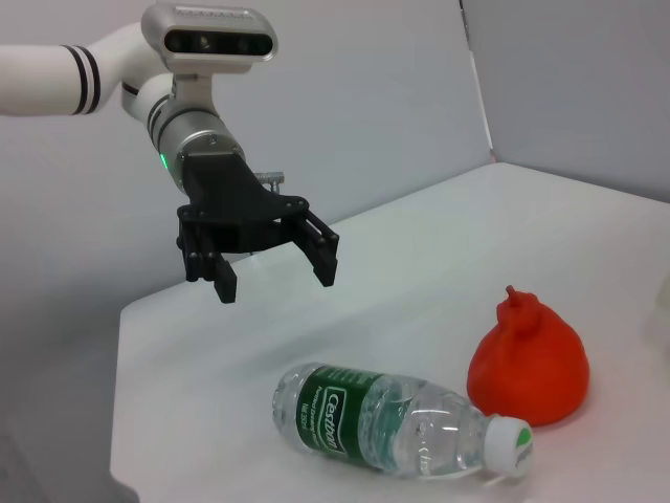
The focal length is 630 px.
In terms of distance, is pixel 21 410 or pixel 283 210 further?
pixel 21 410

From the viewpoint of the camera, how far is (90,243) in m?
0.85

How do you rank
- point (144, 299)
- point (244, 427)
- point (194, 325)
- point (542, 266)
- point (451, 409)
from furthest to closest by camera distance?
1. point (144, 299)
2. point (194, 325)
3. point (542, 266)
4. point (244, 427)
5. point (451, 409)

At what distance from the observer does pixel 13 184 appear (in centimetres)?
79.6

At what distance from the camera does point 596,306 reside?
1.758ft

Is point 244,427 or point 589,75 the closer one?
point 244,427

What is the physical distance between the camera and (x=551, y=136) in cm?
83.6

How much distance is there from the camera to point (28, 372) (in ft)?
2.86

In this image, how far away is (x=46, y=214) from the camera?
0.82 m

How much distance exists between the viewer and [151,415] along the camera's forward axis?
0.58m

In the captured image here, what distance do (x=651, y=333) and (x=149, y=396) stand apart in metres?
0.45

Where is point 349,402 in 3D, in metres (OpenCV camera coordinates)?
(0.005, 0.097, 0.410)

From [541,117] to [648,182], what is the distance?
185 mm

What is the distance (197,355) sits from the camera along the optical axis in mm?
668

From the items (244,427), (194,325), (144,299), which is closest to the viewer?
(244,427)

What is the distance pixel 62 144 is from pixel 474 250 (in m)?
0.52

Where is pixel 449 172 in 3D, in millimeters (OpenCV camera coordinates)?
(168, -126, 989)

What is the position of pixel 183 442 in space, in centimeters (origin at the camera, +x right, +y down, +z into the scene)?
(-13.0, 15.6, 52.5)

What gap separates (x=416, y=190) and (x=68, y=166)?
1.613 ft

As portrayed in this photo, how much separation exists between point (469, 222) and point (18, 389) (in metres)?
0.65

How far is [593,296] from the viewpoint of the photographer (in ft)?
1.81

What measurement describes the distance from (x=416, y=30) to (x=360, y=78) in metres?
0.10

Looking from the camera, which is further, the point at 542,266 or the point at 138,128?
the point at 138,128
